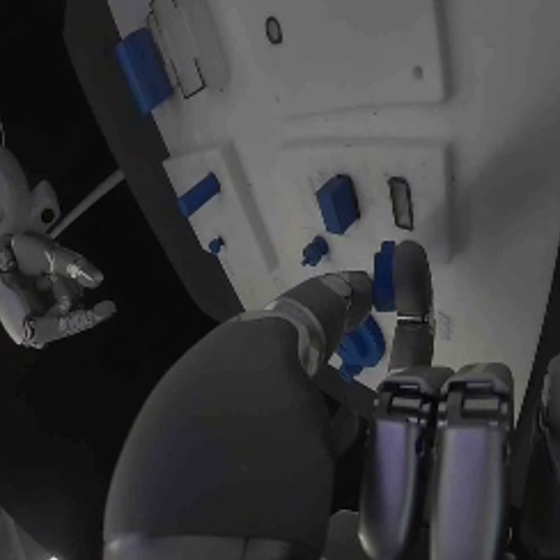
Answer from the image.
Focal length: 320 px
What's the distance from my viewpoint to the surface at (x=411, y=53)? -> around 107 mm
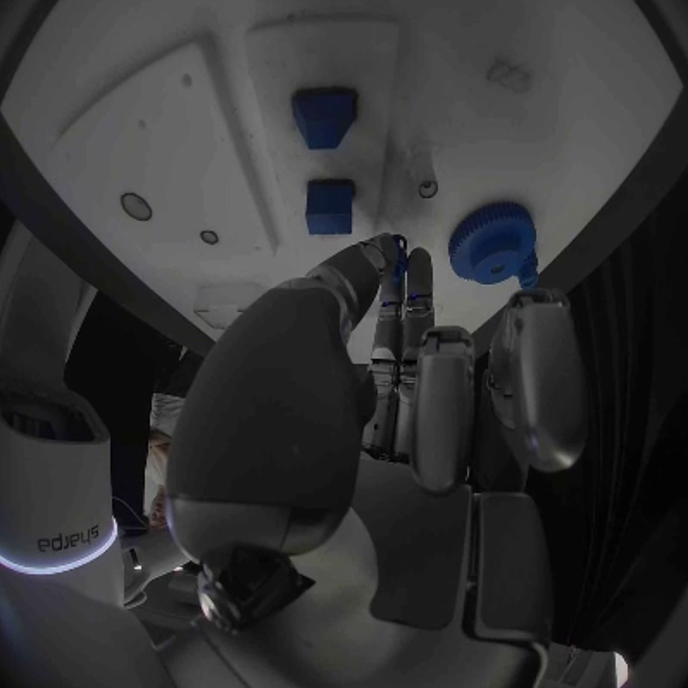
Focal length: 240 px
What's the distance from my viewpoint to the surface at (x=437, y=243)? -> around 150 mm
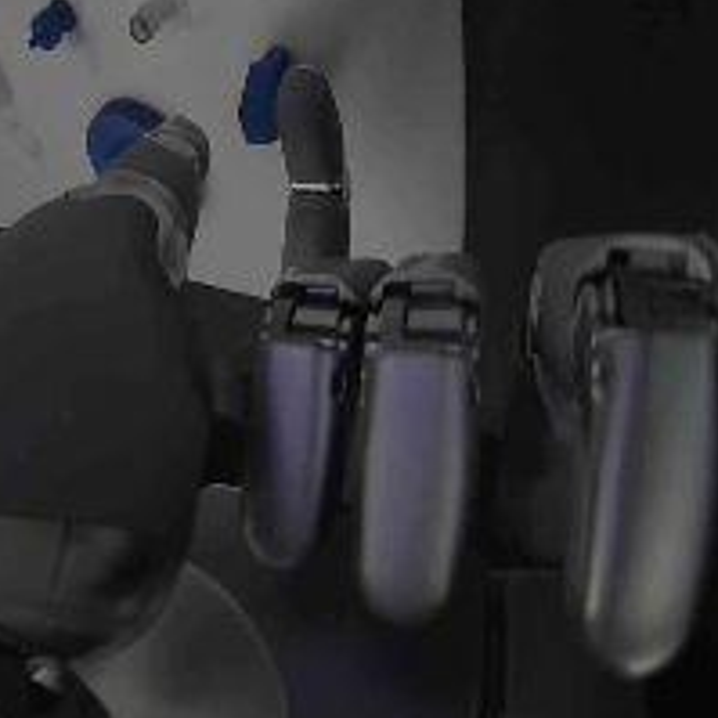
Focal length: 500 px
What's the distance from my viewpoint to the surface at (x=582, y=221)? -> around 170 mm
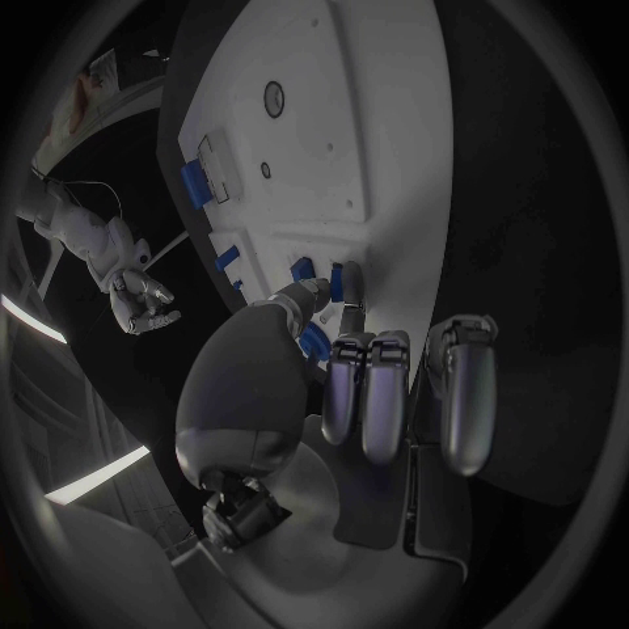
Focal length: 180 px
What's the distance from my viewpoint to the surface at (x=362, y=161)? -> around 87 mm
